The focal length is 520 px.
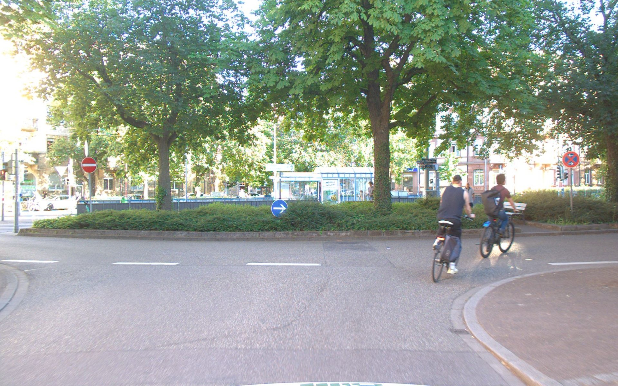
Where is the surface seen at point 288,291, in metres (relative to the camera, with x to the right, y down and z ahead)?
(-0.38, 1.44, 7.72)

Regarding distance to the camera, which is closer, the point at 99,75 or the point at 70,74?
the point at 99,75

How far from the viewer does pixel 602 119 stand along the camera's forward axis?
20230 millimetres

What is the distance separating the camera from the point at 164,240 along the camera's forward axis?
17791 mm

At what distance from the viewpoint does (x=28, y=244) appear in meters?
16.4

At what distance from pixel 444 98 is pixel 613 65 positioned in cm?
888

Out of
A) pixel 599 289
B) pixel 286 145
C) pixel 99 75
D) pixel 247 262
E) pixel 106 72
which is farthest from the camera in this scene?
pixel 286 145

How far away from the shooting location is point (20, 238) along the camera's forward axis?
2019 cm

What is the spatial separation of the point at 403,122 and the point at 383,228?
5146 millimetres

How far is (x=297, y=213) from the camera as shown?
1739cm

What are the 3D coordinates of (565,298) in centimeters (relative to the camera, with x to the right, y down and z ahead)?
(339, 140, 701)

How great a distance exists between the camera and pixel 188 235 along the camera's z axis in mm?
17718

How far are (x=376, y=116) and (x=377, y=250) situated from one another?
26.7ft

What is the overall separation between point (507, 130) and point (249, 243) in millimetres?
13864

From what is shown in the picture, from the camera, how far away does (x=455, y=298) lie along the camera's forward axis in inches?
289

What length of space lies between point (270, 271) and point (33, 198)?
43.6 metres

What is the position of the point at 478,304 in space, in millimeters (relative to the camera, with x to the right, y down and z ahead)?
(2188, 1450, 6914)

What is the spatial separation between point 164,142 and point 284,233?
7025 millimetres

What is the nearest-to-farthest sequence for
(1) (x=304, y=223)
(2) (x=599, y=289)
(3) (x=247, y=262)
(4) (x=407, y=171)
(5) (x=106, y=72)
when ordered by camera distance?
(2) (x=599, y=289), (3) (x=247, y=262), (1) (x=304, y=223), (5) (x=106, y=72), (4) (x=407, y=171)

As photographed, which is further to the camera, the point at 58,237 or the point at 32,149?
the point at 32,149

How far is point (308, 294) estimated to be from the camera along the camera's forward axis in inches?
294

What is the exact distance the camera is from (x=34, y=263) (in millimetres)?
11751

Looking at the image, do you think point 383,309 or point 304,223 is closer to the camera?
point 383,309
